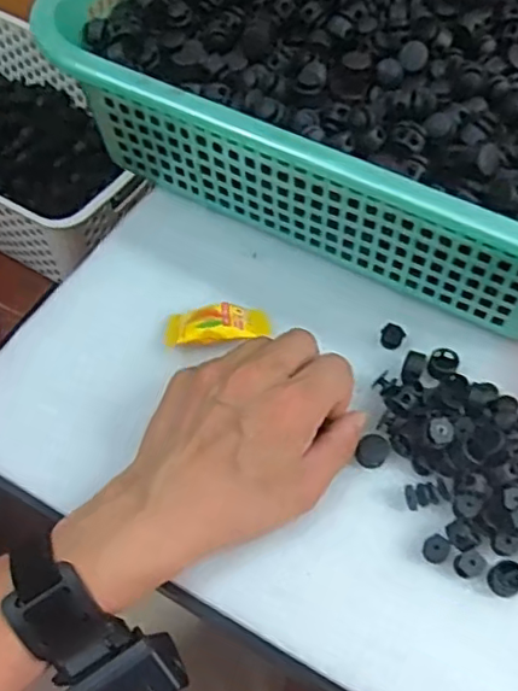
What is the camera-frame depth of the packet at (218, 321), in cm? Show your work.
Opposite edges: (164, 333), (267, 316)
Physical span across the view: about 6.1 cm
Span in pixels = sqrt((267 - 164)^2 + (333 - 316)^2) = 104 px
Focal length: about 710 px
Depth = focal length * physical span / span in pixels = 710 * 6.1 / 104 = 41.6 cm
